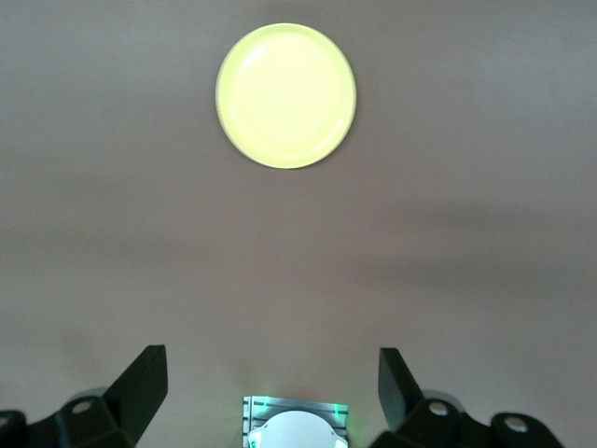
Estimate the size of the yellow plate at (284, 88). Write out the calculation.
Actual size ≈ 18.4 cm
Edges: (285, 23), (285, 167)
Size in the image = 167 - 23 = 144 px
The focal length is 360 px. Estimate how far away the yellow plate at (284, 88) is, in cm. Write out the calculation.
Distance from the camera = focal length * actual size / size in the image = 360 * 18.4 / 144 = 46.0 cm
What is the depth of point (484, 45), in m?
0.457
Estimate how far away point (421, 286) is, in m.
0.566
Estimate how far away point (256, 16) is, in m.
0.464
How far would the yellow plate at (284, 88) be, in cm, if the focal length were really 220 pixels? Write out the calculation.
Distance from the camera = focal length * actual size / size in the image = 220 * 18.4 / 144 = 28.1 cm
